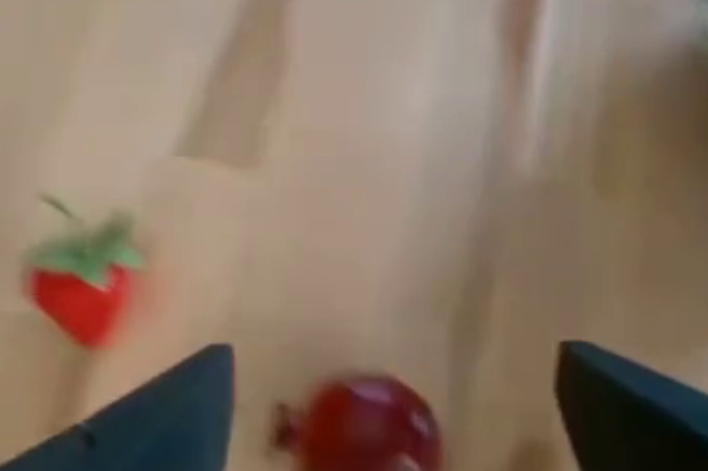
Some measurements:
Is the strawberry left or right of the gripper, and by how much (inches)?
left: 3.7

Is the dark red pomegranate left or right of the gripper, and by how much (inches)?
left: 0.2

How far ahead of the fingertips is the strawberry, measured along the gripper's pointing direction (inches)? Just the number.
3.3

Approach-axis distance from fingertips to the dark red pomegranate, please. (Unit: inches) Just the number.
2.0

